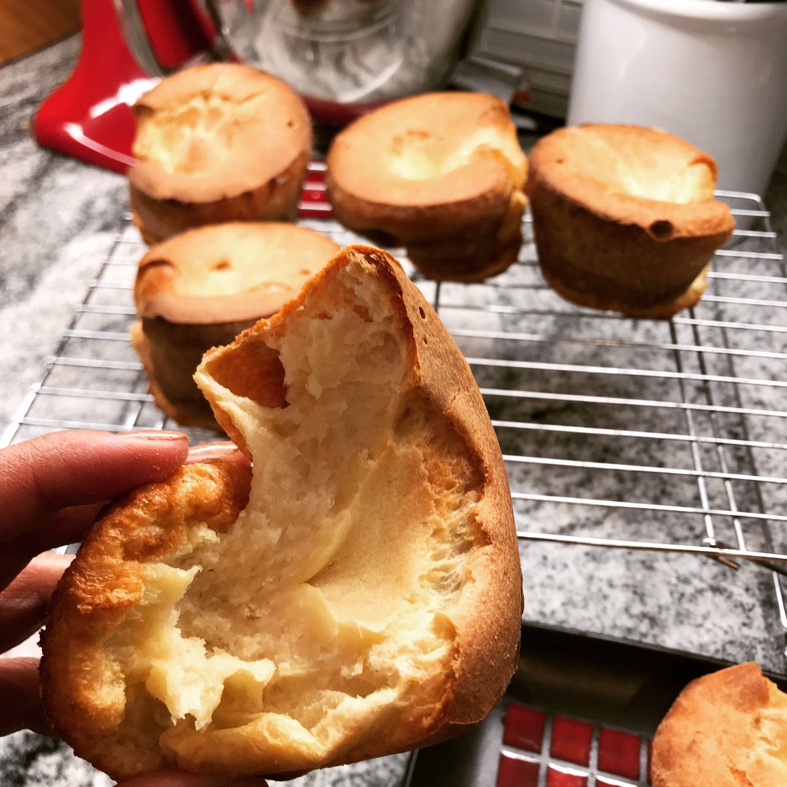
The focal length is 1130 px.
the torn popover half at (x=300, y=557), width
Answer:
Just about 10.0 centimetres.
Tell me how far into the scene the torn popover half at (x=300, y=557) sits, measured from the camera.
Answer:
I'd say 21.6 centimetres.
